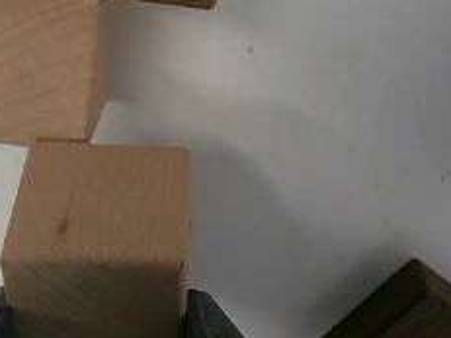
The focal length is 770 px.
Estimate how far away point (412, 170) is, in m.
0.17
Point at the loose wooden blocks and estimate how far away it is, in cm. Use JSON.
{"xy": [16, 55], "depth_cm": 13.7}
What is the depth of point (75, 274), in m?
0.12
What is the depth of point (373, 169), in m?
0.17
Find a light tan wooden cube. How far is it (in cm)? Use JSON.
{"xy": [96, 251], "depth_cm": 12.4}
